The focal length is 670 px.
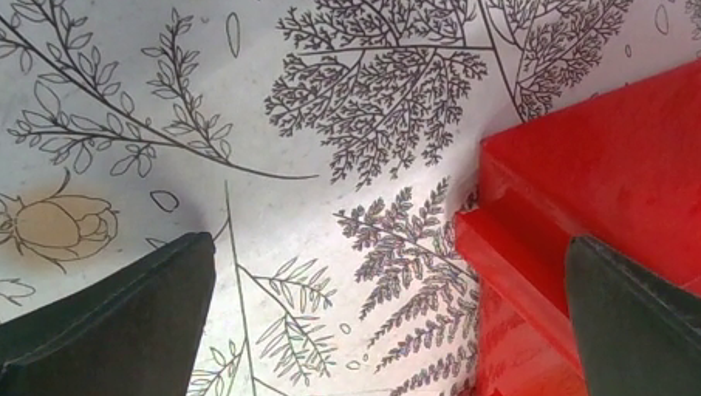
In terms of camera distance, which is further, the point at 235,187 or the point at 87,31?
the point at 235,187

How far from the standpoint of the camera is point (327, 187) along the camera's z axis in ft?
0.536

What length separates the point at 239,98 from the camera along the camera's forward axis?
0.461 feet

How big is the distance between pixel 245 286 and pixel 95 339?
7.3cm

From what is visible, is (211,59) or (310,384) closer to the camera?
(211,59)

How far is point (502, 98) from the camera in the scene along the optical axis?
0.571 feet

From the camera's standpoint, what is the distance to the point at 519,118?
0.592ft

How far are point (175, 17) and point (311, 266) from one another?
7.5 cm

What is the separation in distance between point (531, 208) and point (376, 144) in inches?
1.62

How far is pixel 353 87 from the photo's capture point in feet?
0.497

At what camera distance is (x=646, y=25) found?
185mm

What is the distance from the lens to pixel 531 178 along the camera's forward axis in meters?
0.161

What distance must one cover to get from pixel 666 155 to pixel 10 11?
146 mm

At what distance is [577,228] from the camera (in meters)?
0.146

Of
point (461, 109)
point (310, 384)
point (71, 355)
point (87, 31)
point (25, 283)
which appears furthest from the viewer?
point (310, 384)

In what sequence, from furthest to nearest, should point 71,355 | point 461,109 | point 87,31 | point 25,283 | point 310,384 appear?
point 310,384 → point 461,109 → point 25,283 → point 87,31 → point 71,355

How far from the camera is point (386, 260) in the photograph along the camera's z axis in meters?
0.186

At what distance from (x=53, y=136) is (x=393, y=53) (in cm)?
7.3

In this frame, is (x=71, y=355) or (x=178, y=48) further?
(x=178, y=48)

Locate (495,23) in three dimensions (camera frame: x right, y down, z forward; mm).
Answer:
(36, -43, 160)

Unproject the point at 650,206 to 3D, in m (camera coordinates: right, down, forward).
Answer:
(0.068, 0.002, 0.146)

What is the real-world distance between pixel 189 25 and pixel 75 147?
0.032 meters

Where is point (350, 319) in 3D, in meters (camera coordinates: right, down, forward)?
(0.000, 0.034, 0.192)
